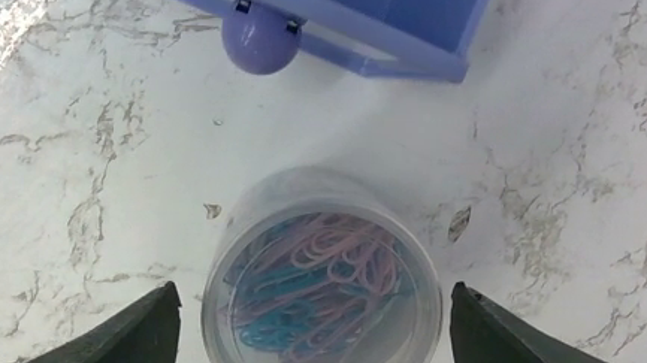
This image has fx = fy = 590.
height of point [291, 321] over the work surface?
Approximately 0.031m.
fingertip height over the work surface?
Approximately 0.045m.
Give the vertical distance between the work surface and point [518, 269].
Approximately 0.000m.
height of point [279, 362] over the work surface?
Approximately 0.032m.
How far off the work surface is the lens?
Approximately 0.184m.
